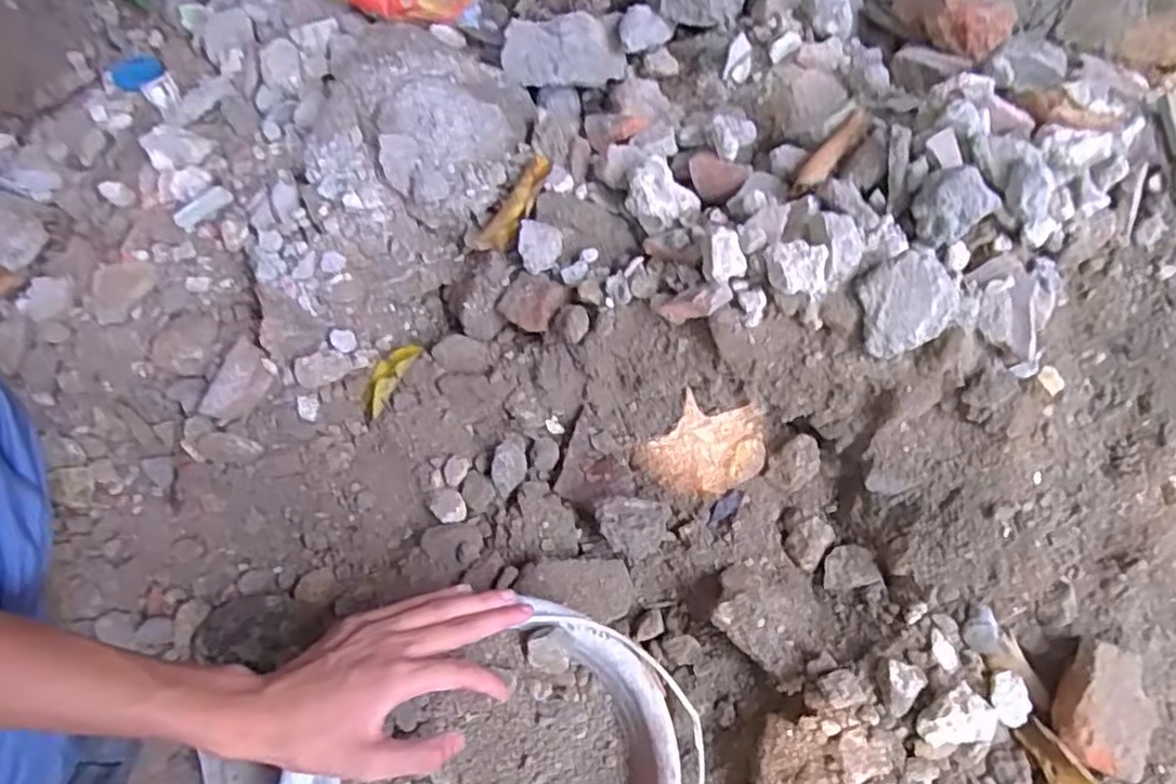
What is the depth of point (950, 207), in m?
0.501
